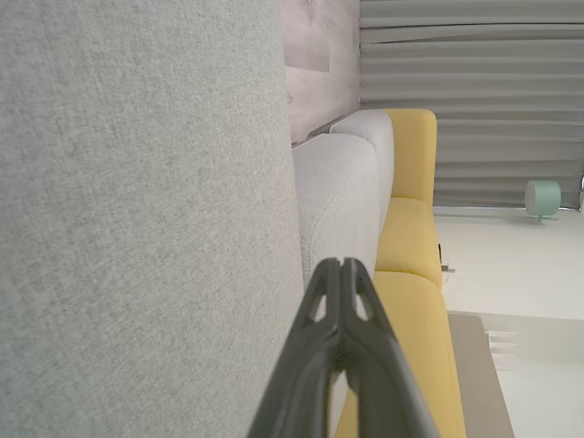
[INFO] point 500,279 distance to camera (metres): 2.167
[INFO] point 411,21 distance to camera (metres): 3.179
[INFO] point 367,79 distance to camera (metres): 3.413
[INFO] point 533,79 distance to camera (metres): 3.038
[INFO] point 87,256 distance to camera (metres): 0.142
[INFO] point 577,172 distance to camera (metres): 3.149
